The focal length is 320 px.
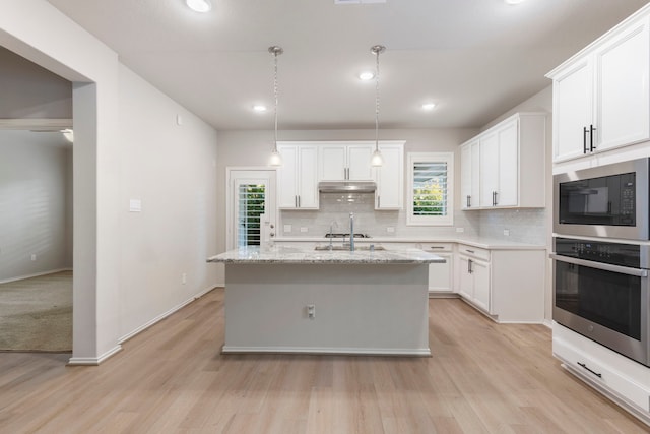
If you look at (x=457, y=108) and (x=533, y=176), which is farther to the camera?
(x=457, y=108)

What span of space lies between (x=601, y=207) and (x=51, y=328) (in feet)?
17.1

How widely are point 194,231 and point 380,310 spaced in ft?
10.3

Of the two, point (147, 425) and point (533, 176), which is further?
point (533, 176)

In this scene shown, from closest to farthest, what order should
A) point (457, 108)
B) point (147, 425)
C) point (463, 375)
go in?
1. point (147, 425)
2. point (463, 375)
3. point (457, 108)

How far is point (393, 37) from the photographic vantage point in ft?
8.63

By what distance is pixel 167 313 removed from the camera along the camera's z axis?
13.0ft

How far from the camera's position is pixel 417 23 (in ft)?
8.01

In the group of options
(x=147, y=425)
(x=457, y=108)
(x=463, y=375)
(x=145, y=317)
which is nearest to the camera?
(x=147, y=425)

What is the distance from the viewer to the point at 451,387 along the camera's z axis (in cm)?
234

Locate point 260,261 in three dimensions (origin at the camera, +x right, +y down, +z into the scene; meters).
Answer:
(-0.52, 0.36, 2.57)

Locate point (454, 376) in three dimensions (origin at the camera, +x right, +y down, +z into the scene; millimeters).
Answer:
(1019, 1255, 2512)

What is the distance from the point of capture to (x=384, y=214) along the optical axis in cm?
540

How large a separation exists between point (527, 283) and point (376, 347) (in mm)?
2180

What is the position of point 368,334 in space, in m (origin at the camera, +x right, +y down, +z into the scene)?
(0.39, 1.07, 2.89)

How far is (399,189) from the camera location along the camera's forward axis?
5.07 m

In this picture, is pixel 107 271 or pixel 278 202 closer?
pixel 107 271

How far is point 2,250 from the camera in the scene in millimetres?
5965

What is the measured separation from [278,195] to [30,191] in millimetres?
5395

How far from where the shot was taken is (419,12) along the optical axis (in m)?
2.31

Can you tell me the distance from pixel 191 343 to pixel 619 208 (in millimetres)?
3627

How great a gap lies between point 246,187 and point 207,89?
2054mm

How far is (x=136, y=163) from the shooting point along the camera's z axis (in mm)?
3377
